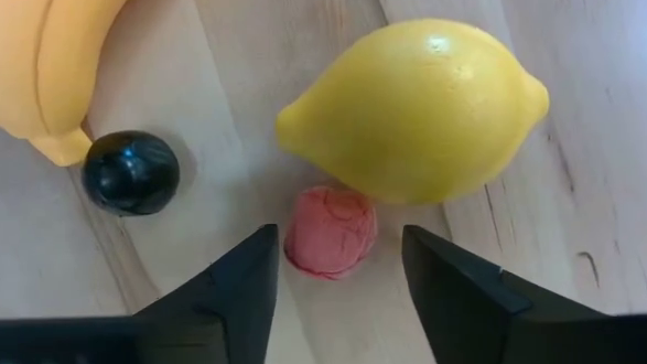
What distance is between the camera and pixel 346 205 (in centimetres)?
9.6

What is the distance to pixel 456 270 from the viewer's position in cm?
7.7

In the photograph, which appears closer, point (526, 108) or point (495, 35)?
point (526, 108)

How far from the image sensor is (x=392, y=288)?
0.116 metres

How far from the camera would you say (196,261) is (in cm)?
11.6

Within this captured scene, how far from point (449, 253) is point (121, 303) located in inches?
4.11

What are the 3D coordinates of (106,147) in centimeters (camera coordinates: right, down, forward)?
(-5.9, -0.9, 9.5)

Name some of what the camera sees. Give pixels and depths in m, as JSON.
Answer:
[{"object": "lemon", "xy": [417, 107], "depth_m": 0.074}, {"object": "dark berry", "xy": [131, 171], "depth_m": 0.094}, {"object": "pink berry", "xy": [332, 229], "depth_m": 0.094}]

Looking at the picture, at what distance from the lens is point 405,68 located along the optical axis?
0.075 meters

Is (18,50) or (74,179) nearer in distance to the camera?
(18,50)

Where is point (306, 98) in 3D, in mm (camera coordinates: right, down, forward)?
(-4, -20, 87)

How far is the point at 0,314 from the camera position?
0.387 ft

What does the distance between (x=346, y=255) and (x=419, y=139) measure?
0.037 m

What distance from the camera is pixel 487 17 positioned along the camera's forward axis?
10.7cm

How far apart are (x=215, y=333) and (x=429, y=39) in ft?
0.227

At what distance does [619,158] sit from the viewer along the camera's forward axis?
111 mm

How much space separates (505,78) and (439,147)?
0.066 ft
